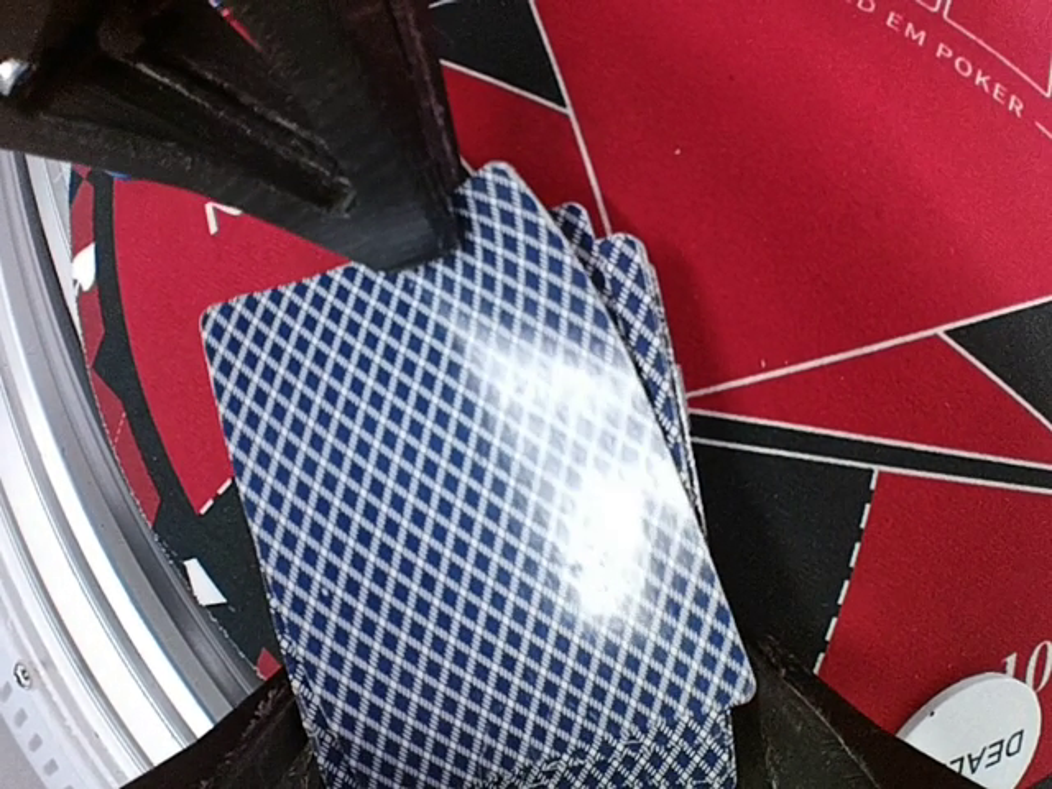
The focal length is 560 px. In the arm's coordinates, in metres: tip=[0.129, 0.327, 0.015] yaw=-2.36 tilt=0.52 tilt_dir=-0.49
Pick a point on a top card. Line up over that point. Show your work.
Top card: pixel (462, 495)
Where the gripper would land: (535, 677)
Offset right in the image ≈ -0.005 m
Offset up in the image ≈ 0.037 m
Image right, in the arm's axes = (cos(yaw), sin(yaw)) = (cos(-2.36), sin(-2.36)) = (-0.710, -0.704)
Image up, in the arm's axes = (-sin(yaw), cos(yaw)) = (0.704, -0.710)
Move = offset right × image right + offset up × image up = -0.005 × (-0.710, -0.704) + 0.037 × (0.704, -0.710) = (0.030, -0.023) m
Target = tip + move = (0.129, 0.327) + (0.030, -0.023) = (0.159, 0.304) m
Length of the move = √(0.030² + (-0.023)²) = 0.038 m
Lined up before moving (within 0.02 m)? 0.038 ≥ 0.02, so no
